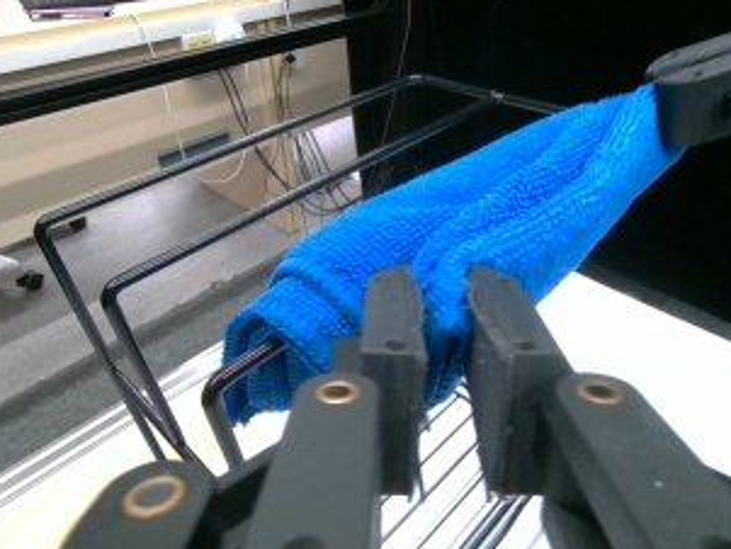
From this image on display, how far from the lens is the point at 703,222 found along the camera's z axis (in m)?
1.154

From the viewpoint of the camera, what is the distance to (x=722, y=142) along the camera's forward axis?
41.14 inches

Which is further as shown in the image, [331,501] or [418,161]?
[418,161]

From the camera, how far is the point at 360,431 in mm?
61

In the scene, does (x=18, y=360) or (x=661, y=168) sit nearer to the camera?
(x=661, y=168)

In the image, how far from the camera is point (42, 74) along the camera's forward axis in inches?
42.40

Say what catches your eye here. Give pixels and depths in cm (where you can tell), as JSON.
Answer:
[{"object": "cloth", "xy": [477, 207], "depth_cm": 14.7}, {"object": "rack rail", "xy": [222, 171]}]

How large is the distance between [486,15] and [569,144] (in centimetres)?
128.8

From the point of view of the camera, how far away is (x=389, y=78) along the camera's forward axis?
1355 millimetres

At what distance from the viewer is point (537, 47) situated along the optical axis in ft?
4.050

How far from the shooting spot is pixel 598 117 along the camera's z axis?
172 millimetres

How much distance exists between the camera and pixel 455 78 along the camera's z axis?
1.410m

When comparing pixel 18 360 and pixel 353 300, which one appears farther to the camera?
pixel 18 360

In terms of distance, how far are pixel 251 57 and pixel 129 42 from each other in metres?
0.313

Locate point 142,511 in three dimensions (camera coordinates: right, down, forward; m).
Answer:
(-0.023, 0.024, 0.054)

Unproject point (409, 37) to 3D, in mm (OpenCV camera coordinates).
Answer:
(108, -581, 1292)

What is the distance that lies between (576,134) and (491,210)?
0.048 meters

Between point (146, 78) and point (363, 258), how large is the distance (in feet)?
3.120
